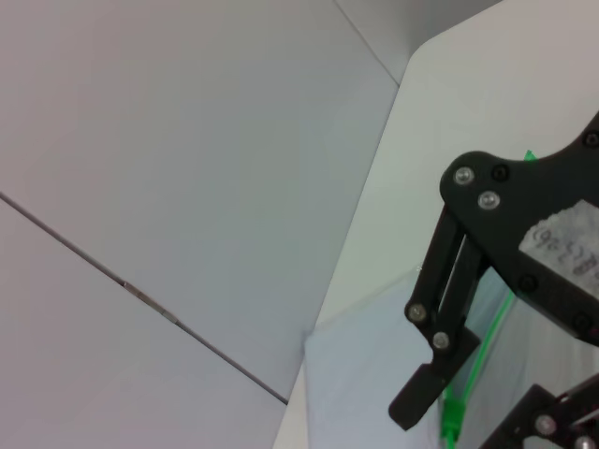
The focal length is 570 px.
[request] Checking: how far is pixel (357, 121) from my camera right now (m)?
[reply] The camera is 0.613 meters from pixel (357, 121).
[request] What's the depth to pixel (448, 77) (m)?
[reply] Roughly 0.621 meters.
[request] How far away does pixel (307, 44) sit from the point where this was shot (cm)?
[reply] About 57.5 centimeters.
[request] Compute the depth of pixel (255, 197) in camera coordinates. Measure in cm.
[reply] Approximately 47.7 centimeters.
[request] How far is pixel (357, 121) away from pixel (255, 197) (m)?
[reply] Looks like 0.192 meters.
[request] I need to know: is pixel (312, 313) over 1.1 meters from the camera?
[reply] nope
